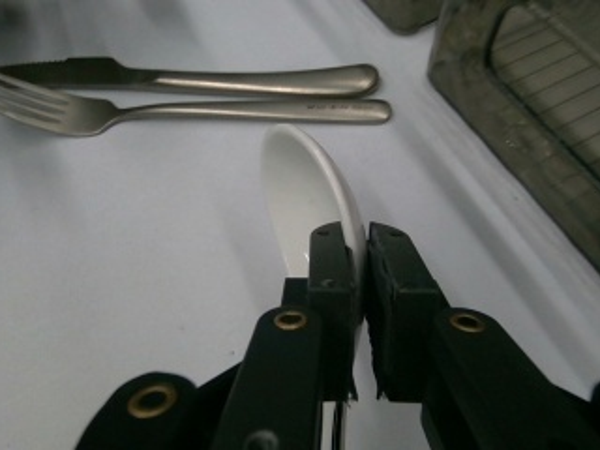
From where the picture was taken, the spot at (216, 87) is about 0.20 meters away.
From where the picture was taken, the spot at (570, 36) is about 0.19 meters away.
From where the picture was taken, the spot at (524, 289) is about 0.14 meters away.
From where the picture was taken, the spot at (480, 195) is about 0.16 meters away.
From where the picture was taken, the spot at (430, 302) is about 0.07 meters away.
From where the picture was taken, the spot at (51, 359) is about 0.15 meters away.
